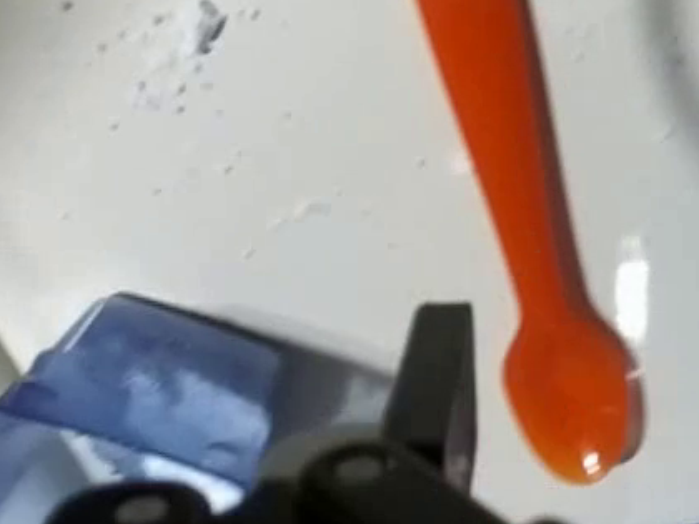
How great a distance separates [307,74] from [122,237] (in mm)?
75

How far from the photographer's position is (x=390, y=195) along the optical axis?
313mm

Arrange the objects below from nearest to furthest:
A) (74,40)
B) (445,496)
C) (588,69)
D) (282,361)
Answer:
(445,496) → (588,69) → (74,40) → (282,361)

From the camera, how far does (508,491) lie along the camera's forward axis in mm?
366

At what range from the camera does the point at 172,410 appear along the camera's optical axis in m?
0.317

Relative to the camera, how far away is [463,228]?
314mm

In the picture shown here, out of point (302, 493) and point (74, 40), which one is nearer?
point (302, 493)

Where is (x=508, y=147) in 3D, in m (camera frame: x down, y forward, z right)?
(-0.028, 0.295, 0.039)

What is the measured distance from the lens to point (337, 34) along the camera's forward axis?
0.953 feet

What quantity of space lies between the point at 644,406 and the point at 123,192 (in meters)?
0.151

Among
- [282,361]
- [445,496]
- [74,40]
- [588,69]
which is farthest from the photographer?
[282,361]

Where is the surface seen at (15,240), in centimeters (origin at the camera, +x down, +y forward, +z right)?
(-0.6, 34.9, -8.7)

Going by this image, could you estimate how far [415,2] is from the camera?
0.281 m

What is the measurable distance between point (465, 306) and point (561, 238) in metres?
0.160

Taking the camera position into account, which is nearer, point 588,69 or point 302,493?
point 302,493

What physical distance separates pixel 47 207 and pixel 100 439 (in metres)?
0.068

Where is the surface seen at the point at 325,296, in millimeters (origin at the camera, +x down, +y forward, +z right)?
(9, 338, -6)

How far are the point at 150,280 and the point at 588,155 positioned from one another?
12.7 cm

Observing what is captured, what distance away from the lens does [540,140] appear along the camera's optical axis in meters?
0.292

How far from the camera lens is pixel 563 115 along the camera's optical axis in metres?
0.288

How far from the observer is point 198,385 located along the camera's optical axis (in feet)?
1.072

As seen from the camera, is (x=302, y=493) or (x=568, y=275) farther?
(x=568, y=275)

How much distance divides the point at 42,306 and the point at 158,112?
77mm
